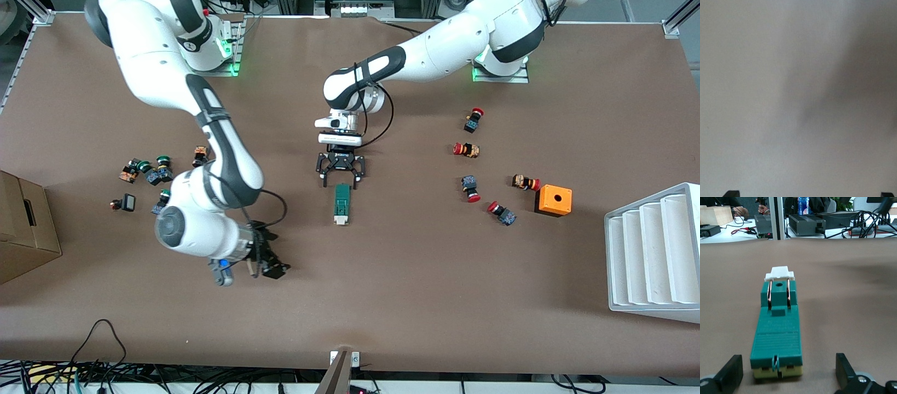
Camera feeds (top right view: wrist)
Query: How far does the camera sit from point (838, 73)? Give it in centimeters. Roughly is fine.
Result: Somewhere near 22 centimeters.
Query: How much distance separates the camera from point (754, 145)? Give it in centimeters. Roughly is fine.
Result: About 29 centimeters from the camera.
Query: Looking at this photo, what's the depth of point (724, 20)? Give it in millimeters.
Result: About 233 millimeters from the camera.
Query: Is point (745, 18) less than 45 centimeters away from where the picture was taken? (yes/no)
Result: yes
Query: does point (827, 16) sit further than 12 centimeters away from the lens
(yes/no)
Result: yes
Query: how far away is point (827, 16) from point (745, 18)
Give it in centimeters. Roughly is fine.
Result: I get 7 centimeters.
